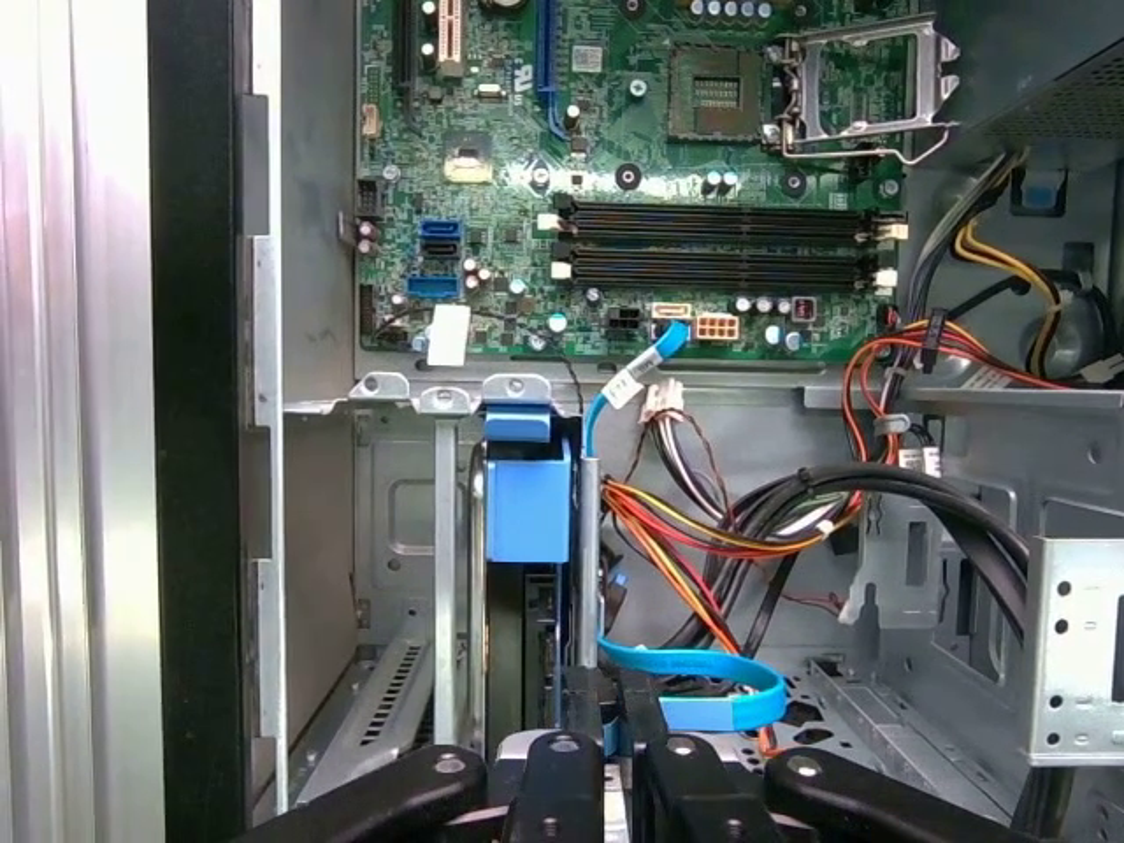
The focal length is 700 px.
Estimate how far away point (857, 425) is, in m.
0.310
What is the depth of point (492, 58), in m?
0.306
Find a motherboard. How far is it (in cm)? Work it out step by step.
Pixel: (575, 176)
Edge pixels: (357, 180), (901, 180)
Span in the image = 901 - 357 = 544 px
True span ≈ 24.5 cm
Distance from the camera = focal length * true span / span in the image = 700 * 24.5 / 544 = 31.5 cm
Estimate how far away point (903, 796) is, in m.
0.098
